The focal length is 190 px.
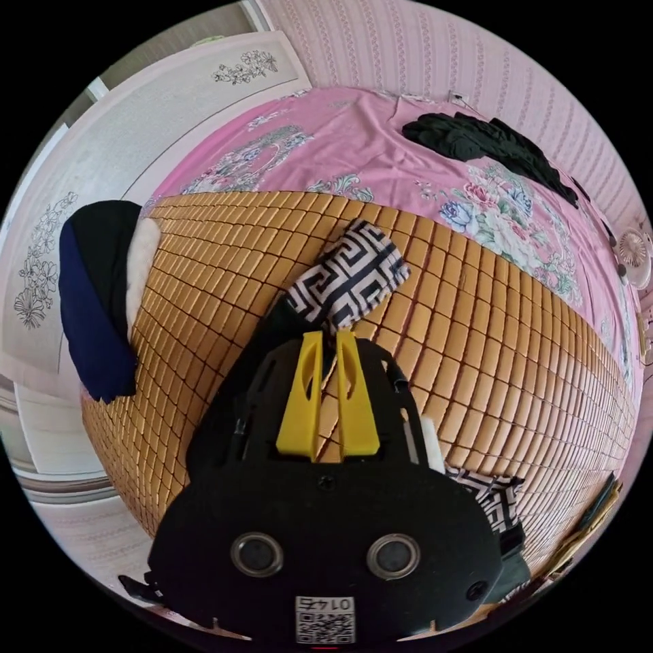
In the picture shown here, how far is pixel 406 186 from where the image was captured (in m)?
0.198

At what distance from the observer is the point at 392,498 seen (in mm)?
38

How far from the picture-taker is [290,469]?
47mm

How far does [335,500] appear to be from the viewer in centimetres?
3.9

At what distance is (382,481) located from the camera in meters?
0.043

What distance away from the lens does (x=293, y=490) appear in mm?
41
